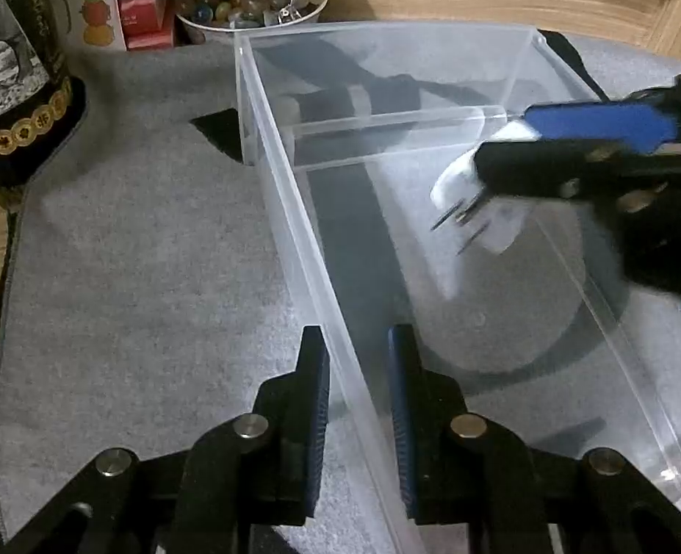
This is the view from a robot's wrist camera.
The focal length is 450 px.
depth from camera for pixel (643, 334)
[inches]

7.7

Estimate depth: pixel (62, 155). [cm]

18.7

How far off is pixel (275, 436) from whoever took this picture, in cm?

8.0

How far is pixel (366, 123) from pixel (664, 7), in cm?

44.3

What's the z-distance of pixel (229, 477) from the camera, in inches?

2.6

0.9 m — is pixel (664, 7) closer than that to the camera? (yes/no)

yes

